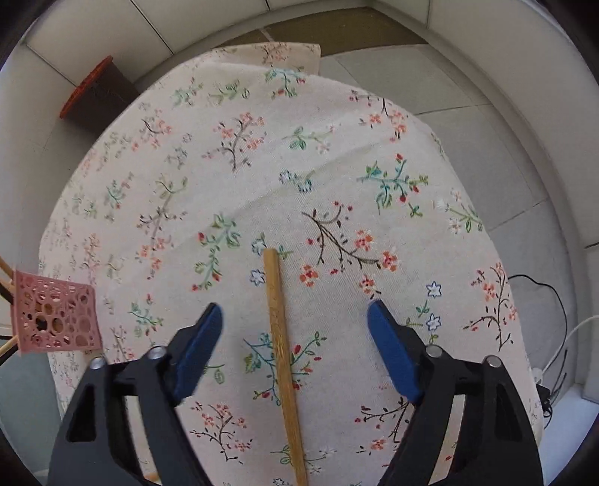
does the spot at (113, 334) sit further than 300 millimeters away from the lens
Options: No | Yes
No

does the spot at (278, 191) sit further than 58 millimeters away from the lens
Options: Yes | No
Yes

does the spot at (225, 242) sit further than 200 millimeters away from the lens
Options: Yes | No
No

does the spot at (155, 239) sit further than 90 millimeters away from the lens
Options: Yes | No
Yes

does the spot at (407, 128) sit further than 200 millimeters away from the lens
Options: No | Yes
No

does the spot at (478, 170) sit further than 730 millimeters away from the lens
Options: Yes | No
No

